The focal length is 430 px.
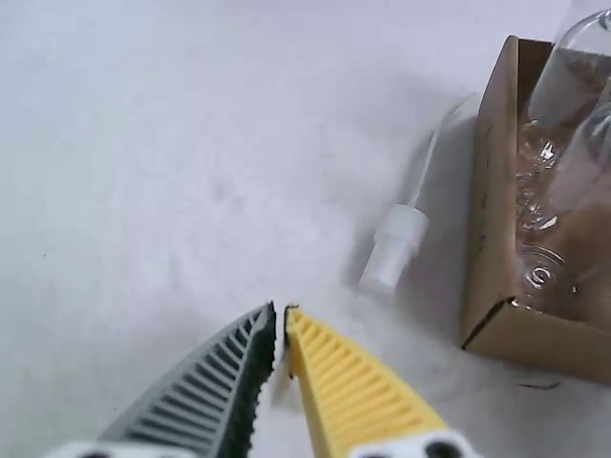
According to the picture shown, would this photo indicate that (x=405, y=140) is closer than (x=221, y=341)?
No

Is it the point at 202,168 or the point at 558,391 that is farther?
the point at 202,168

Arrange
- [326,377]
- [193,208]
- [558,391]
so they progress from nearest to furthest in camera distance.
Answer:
[326,377] → [558,391] → [193,208]

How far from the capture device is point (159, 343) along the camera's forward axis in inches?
7.48

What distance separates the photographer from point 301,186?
22.9cm

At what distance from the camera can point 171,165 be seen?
0.796 feet

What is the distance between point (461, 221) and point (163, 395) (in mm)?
166

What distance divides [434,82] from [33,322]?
253mm

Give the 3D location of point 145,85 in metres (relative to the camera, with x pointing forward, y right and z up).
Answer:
(0.280, -0.105, 0.094)

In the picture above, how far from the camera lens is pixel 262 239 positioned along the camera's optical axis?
214 millimetres

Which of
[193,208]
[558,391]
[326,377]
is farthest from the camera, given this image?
[193,208]

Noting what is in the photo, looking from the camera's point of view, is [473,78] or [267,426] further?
[473,78]

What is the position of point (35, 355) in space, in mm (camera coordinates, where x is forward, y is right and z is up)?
(191, -120, -56)

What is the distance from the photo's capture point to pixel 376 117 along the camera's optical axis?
253 millimetres

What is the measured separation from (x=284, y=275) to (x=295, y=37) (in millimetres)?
181

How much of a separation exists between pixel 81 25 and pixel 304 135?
0.209 m

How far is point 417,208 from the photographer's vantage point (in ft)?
0.722

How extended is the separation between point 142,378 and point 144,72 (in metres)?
0.201

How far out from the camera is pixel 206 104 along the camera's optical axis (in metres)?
0.267

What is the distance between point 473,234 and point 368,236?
0.050 m

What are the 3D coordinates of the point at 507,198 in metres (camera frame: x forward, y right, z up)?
(0.167, 0.077, 0.012)

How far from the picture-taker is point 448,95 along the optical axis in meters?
0.258

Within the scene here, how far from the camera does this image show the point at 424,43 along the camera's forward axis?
286mm
